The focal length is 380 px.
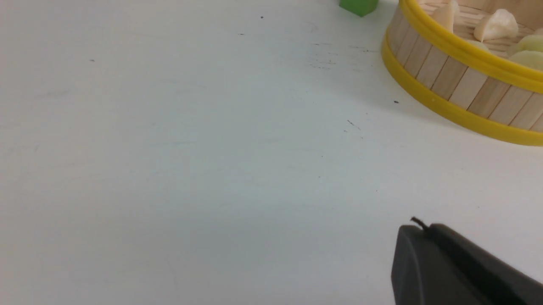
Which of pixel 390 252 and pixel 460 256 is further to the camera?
pixel 390 252

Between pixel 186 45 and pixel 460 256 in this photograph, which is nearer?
pixel 460 256

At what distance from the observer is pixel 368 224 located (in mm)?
245

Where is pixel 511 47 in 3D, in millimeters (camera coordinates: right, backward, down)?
(243, -395, -113)

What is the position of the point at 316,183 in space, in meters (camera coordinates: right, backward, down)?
(0.029, -0.262, 0.018)

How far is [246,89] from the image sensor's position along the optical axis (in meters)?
0.324

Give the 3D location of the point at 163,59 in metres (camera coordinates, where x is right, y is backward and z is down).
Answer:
(-0.096, -0.333, -0.085)

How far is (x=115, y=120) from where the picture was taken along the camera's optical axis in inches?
10.75

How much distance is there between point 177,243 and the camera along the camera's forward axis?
0.701ft

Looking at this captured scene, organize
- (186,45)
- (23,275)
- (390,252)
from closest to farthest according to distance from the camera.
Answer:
(23,275), (390,252), (186,45)

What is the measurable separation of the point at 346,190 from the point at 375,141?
6.2 cm

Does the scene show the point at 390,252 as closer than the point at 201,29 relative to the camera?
Yes

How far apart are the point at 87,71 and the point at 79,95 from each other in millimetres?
31

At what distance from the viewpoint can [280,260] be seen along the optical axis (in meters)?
0.217

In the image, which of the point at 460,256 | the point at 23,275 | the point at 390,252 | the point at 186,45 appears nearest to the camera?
the point at 460,256

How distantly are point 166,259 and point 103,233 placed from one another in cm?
3.8

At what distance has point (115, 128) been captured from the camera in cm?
26.7

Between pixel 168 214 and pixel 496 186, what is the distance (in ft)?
0.781

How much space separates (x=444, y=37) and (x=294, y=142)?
0.156 metres

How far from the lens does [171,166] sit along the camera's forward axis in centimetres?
25.2

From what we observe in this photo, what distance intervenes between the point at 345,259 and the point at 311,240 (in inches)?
0.88

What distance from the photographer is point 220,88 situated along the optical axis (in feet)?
1.043

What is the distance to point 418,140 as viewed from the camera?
0.313m
